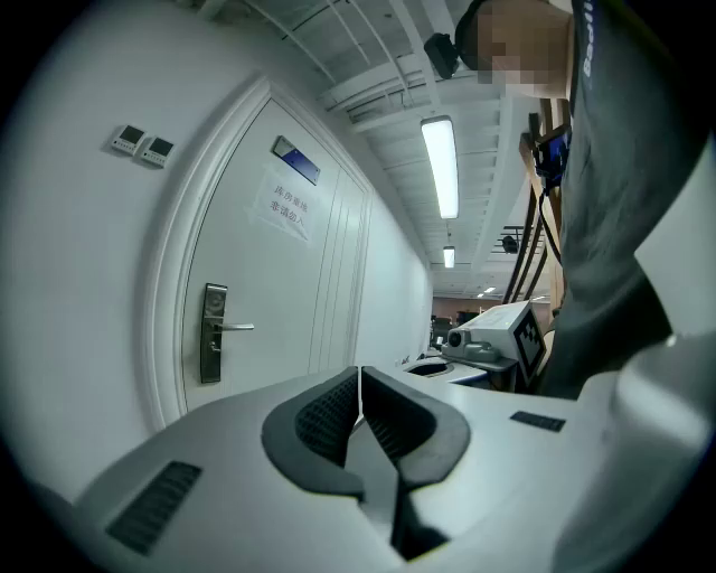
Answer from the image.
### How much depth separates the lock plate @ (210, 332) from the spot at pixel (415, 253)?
around 2327 mm

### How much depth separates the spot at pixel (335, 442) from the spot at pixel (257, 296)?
around 521 mm

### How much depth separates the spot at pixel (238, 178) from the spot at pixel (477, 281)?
around 3462 mm

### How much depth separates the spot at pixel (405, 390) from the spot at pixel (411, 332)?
around 2592 mm

